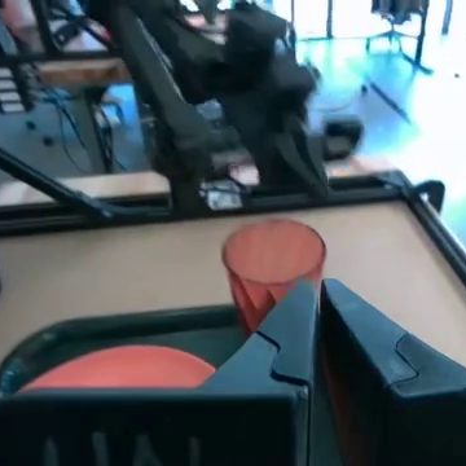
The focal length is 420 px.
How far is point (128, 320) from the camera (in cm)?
51.4
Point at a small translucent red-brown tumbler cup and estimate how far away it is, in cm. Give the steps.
Pixel: (275, 247)
Edge pixels: (230, 291), (315, 230)
Apparent span = √((315 − 230)² + (291 − 230)²) = 105 px
Actual span ≈ 9.4 cm
Depth = focal length × actual span ÷ apparent span = 420 × 9.4 ÷ 105 = 37.6 cm
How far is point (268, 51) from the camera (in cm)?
40.5
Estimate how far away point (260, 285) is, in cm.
35.0
